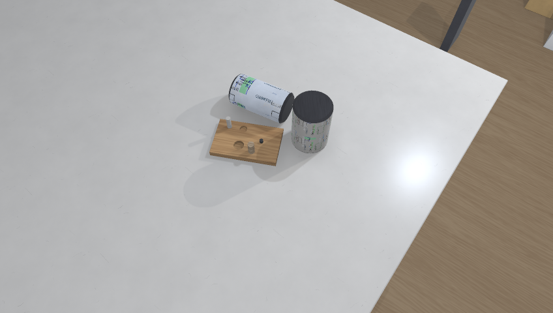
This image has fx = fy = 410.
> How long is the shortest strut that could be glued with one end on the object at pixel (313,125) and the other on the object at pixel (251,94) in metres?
~0.024 m
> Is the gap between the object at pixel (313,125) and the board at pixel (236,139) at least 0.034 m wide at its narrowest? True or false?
false
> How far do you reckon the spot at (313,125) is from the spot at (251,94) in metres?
~0.161 m
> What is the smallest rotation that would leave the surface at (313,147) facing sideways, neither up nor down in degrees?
~0°
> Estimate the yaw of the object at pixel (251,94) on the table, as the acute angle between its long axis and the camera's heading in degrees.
~62°
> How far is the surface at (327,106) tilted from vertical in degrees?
~90°
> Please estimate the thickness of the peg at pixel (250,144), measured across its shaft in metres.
~0.013 m
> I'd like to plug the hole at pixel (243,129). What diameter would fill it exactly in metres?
~0.015 m
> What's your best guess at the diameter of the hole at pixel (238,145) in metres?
~0.021 m
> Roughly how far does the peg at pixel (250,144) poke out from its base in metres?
~0.026 m
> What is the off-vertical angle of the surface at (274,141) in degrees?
~90°
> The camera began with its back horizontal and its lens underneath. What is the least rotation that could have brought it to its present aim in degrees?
~31°
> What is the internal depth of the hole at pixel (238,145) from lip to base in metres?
~0.008 m
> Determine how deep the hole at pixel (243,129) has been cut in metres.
~0.005 m
